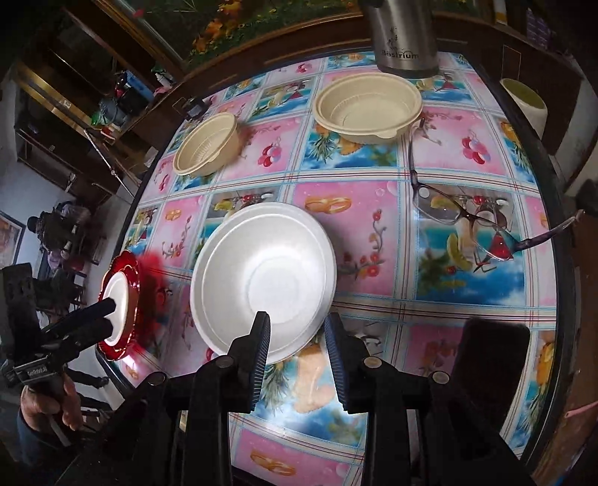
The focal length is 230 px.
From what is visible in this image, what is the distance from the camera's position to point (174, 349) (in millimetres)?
274

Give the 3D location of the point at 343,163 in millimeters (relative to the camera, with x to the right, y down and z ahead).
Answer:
(59, -117, 263)

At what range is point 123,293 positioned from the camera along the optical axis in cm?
30.4

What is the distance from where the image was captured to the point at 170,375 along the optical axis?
0.263 metres

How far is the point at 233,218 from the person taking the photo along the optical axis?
22.7cm

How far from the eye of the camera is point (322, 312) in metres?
0.166

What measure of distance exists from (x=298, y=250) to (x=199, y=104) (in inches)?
21.34

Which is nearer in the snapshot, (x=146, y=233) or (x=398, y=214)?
(x=398, y=214)

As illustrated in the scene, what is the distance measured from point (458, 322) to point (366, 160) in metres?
0.206

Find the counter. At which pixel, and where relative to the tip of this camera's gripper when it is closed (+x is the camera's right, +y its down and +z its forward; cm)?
[374,209], offset (8.1, -8.7, 9.8)

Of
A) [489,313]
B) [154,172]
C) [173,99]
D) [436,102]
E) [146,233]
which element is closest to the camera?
[489,313]

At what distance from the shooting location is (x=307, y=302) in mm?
222

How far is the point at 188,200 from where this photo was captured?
0.367 m

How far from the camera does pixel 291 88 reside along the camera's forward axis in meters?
0.376

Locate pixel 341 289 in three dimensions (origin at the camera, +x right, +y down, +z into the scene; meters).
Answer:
(0.044, 0.030, 0.216)

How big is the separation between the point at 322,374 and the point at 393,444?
0.546ft

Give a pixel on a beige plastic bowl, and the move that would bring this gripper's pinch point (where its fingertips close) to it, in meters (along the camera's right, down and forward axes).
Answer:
(368, 107), offset (0.110, -0.265, 0.151)

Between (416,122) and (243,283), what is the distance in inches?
12.17

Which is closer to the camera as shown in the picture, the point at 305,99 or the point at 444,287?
the point at 444,287
